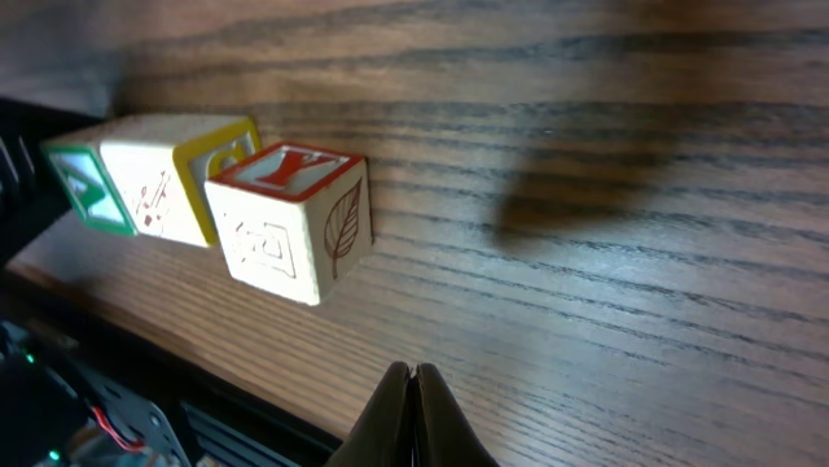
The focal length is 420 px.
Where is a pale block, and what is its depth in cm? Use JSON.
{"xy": [289, 199], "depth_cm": 9.5}
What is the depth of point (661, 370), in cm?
10.8
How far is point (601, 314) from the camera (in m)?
0.107
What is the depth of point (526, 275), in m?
0.112
